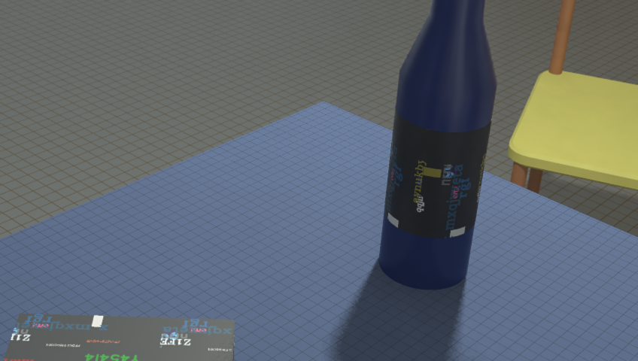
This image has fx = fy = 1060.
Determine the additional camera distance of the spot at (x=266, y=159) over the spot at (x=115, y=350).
25.9 cm.
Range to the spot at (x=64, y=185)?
258.4 cm.
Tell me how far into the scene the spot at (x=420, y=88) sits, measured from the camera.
62.4 cm.
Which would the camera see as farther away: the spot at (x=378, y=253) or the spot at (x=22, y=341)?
The spot at (x=378, y=253).
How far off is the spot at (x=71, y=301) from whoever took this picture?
65.1 cm.
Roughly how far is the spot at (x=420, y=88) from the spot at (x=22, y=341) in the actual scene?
26.7 cm.
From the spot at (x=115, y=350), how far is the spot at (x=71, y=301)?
9.5 cm.
